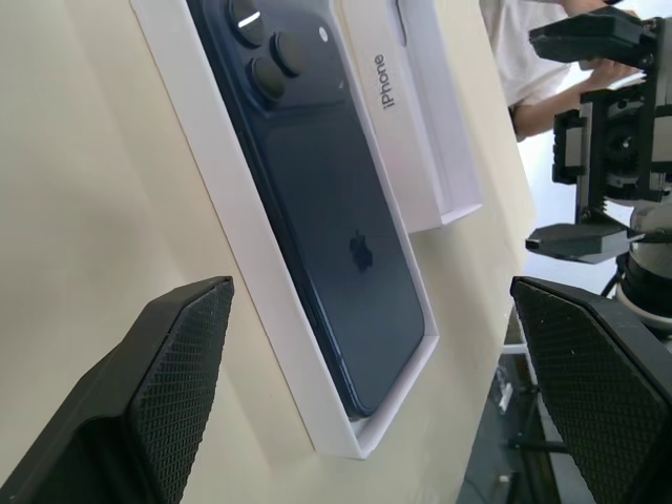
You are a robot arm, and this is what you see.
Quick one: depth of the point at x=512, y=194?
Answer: approximately 19.5 inches
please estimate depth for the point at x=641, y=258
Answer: approximately 11.9 inches
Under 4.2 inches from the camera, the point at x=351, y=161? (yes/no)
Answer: no
